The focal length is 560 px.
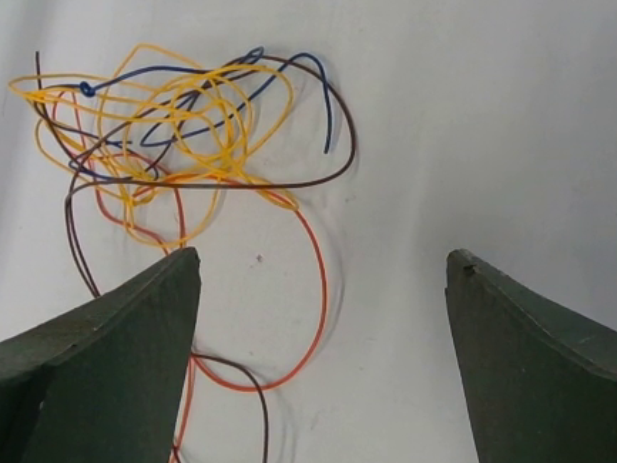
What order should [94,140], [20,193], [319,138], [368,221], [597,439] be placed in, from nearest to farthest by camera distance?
[597,439] < [368,221] < [319,138] < [94,140] < [20,193]

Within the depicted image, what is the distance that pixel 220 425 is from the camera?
0.946ft

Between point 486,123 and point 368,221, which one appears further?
point 368,221

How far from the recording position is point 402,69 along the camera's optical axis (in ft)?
0.784

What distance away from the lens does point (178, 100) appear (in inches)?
12.99

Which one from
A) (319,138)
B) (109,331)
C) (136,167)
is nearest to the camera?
(109,331)

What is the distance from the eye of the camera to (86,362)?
83mm

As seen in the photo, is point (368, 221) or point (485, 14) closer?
point (485, 14)

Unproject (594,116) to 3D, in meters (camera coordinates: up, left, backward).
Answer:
(0.040, -0.100, -0.189)

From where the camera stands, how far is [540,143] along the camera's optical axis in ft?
0.657

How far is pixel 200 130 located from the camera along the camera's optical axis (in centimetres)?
30.4

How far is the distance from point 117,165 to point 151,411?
0.881 feet

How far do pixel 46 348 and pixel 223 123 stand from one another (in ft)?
0.761

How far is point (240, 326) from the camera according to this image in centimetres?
28.6

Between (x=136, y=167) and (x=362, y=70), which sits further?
(x=136, y=167)

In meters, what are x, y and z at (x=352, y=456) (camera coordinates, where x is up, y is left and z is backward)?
(-0.094, -0.019, -0.239)

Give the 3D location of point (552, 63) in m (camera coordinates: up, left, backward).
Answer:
(0.062, -0.090, -0.199)

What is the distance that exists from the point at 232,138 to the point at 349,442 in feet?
0.529

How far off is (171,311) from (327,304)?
13.2 centimetres

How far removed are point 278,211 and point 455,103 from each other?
3.98 inches

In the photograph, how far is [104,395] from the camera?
0.294ft

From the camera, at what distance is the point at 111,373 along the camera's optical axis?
0.303 feet

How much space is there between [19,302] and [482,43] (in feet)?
1.255
